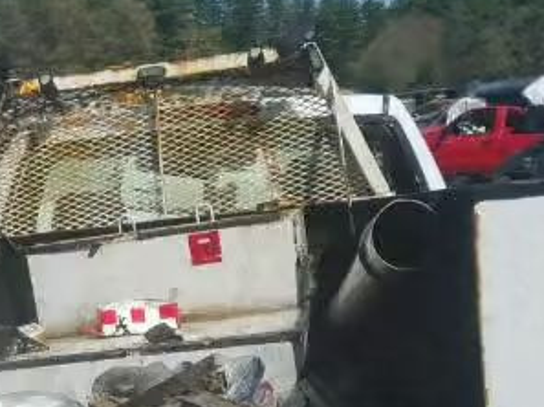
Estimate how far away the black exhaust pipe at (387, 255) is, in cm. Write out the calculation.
Edge pixels: (409, 198), (349, 328)
Actual size ≈ 28.8 cm
Apparent size = sqrt((409 - 349)^2 + (328 - 198)^2) = 143 px
Focal length ≈ 1530 px
Distance = focal length * actual size / apparent size = 1530 * 28.8 / 143 = 308.1 cm
